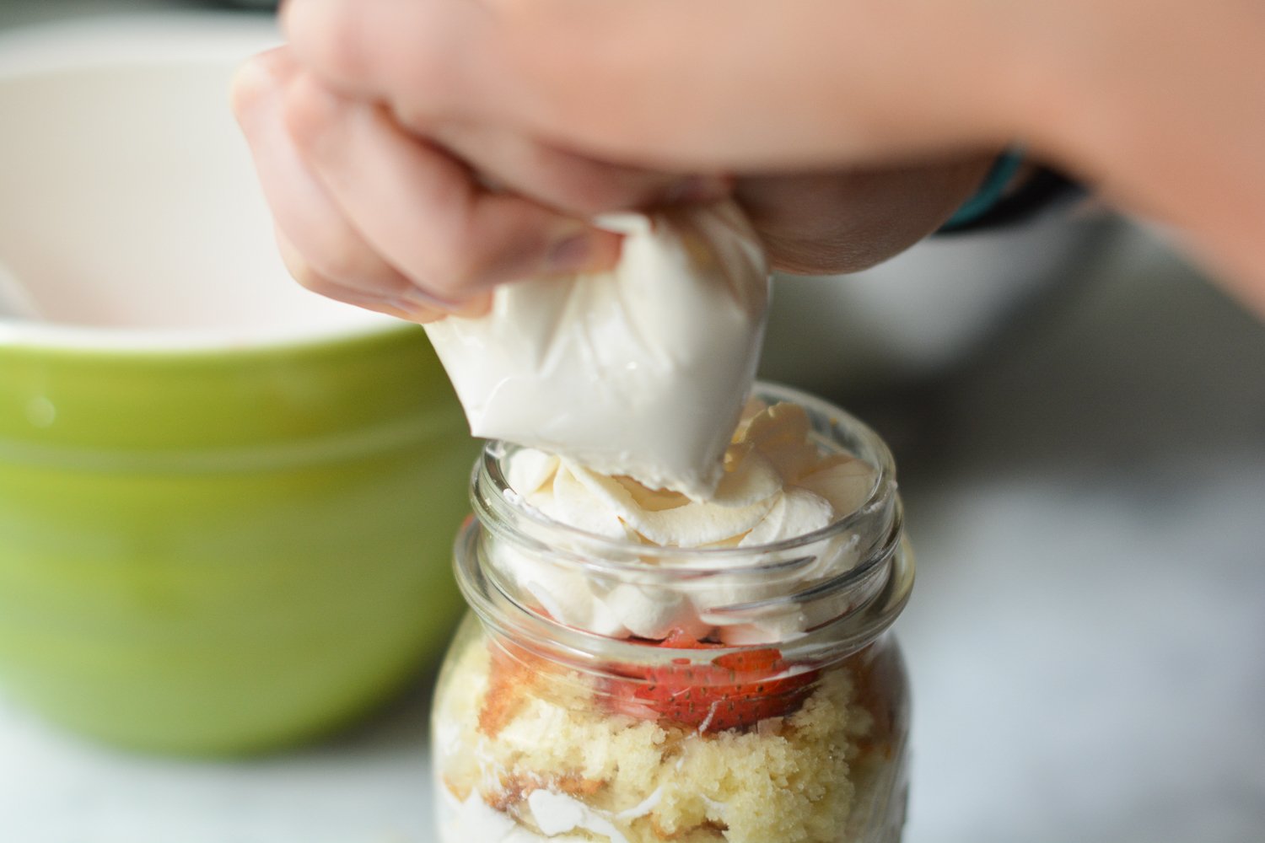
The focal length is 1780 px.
length the glass jar neck please
No need to be exact.
about 3 in
Measure longest side of the whipped cream swirl. No need to be exact.
about 2 in
